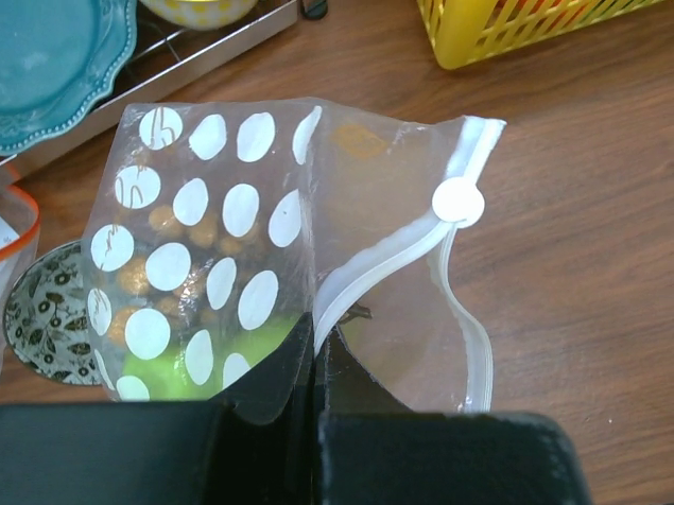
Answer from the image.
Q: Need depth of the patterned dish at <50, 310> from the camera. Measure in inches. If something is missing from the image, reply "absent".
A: 11.3
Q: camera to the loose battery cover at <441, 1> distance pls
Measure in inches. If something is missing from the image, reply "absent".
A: absent
